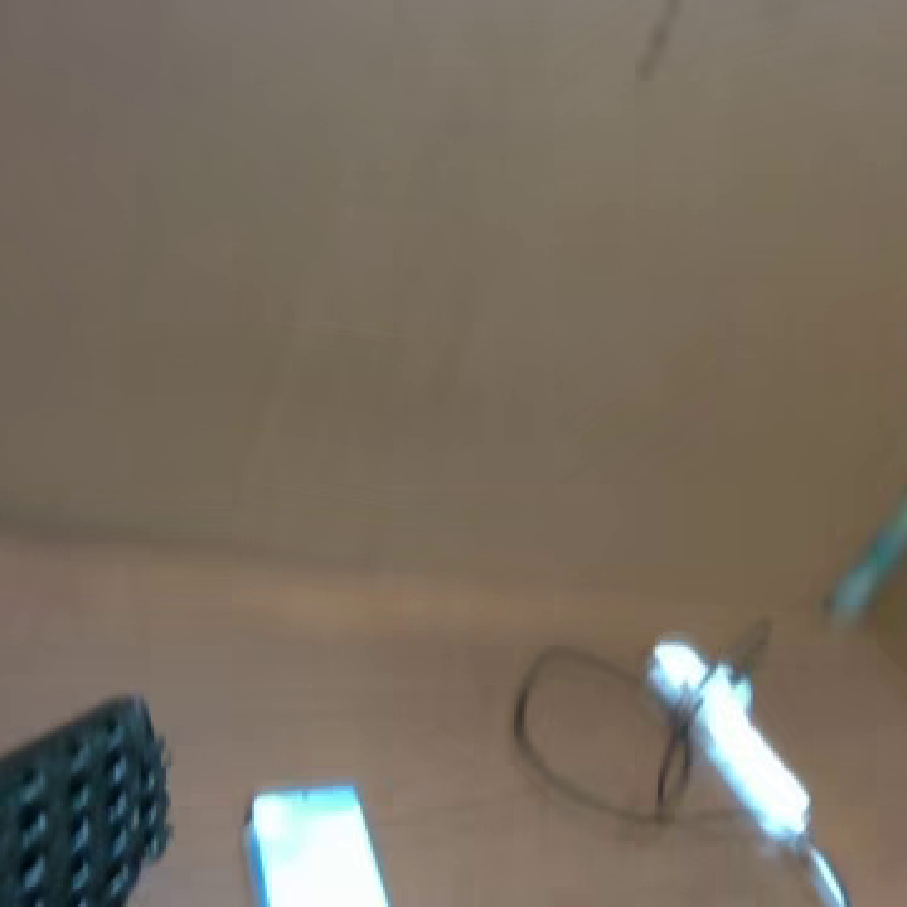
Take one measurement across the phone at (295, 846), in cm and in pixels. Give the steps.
Actual span ≈ 7.7 cm
Endpoints: (248, 846), (371, 846)
Apparent span = 371 − 248 = 123 px
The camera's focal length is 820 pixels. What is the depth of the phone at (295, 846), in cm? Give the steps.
Depth = focal length × actual span ÷ apparent span = 820 × 7.7 ÷ 123 = 51.3 cm
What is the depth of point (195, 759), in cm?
54.7
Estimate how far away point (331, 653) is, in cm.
67.2
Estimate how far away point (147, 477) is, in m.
0.69
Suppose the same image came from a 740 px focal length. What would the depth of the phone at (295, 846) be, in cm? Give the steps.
Depth = focal length × actual span ÷ apparent span = 740 × 7.7 ÷ 123 = 46.3 cm
